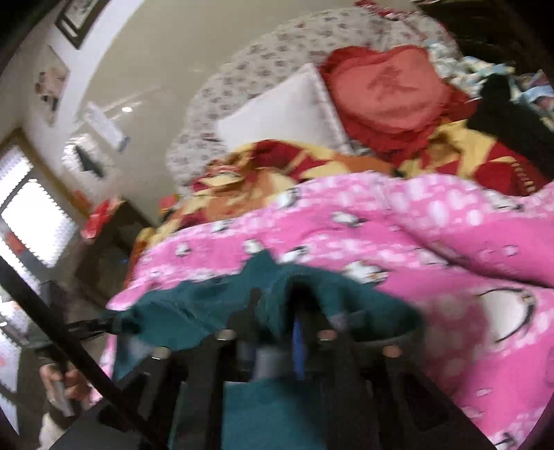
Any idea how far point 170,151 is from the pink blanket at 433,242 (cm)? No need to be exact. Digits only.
101
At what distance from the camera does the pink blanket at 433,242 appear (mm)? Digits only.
164
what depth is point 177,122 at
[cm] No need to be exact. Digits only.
101
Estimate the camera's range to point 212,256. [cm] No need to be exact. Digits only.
42
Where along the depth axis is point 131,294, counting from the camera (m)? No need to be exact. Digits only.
0.40
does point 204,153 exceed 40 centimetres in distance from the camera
yep
